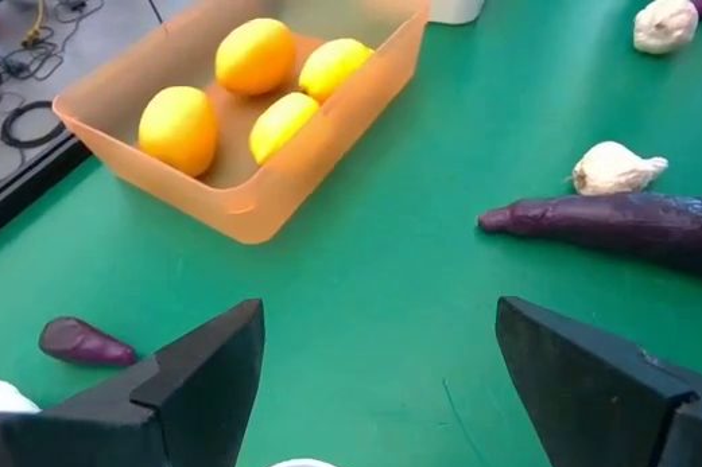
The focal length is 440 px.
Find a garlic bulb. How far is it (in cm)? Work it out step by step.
Pixel: (611, 172)
Opposite edges: (574, 168), (666, 168)
Span in pixels = 666 − 574 = 92 px
Physical span ≈ 6.0 cm
Distance = focal length × physical span ÷ span in pixels = 440 × 6.0 ÷ 92 = 28.7 cm
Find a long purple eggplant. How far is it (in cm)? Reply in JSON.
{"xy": [698, 234], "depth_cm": 23.6}
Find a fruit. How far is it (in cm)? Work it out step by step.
Pixel: (255, 58)
Opposite edges: (216, 57), (295, 57)
Span in pixels = 295 − 216 = 79 px
Physical span ≈ 6.8 cm
Distance = focal length × physical span ÷ span in pixels = 440 × 6.8 ÷ 79 = 37.9 cm
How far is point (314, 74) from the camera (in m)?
0.345
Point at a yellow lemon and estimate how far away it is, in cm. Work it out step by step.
Pixel: (278, 123)
Opposite edges: (251, 150), (306, 95)
Span in pixels = √((306 − 251)² + (150 − 95)²) = 78 px
Physical span ≈ 5.8 cm
Distance = focal length × physical span ÷ span in pixels = 440 × 5.8 ÷ 78 = 32.7 cm
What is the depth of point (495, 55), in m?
0.406
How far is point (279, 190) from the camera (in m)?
0.284
